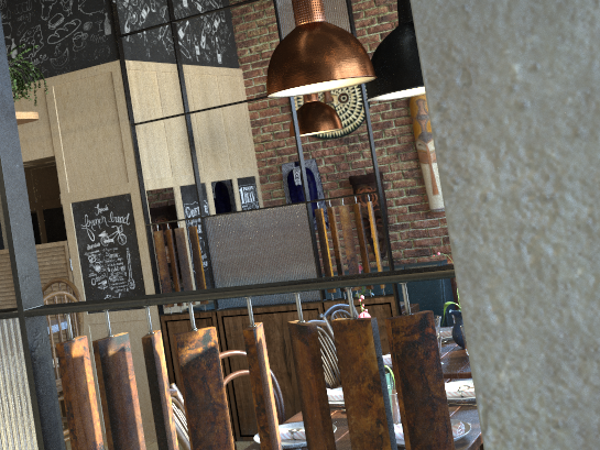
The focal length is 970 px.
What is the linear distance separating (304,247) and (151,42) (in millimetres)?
1923

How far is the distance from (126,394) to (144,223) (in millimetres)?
4909

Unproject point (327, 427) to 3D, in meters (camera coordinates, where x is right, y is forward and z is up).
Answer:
(0.03, 1.28, -0.26)

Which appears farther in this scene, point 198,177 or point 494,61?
point 198,177

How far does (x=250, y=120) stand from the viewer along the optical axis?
7.87m

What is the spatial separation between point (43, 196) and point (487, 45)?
23.6 ft

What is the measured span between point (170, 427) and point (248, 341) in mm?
204

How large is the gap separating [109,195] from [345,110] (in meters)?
2.07

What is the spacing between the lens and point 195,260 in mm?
6171

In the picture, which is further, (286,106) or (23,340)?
(286,106)

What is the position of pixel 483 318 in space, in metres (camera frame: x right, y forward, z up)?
(0.19, 1.04, -0.10)

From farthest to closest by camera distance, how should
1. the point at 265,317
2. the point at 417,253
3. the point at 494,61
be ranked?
the point at 417,253, the point at 265,317, the point at 494,61

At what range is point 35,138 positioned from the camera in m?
6.58

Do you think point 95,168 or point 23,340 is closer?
point 23,340

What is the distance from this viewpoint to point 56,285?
663 cm

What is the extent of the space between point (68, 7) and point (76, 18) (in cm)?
10

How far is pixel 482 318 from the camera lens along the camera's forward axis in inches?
41.1

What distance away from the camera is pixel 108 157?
20.8 ft

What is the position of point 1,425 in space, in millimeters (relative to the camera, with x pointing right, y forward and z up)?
(-471, 1512, -319)

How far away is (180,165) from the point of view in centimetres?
679

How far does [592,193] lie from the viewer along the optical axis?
988 mm

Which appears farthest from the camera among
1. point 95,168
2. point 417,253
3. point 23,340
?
point 417,253

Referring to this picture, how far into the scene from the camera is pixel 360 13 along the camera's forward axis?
7.40 m
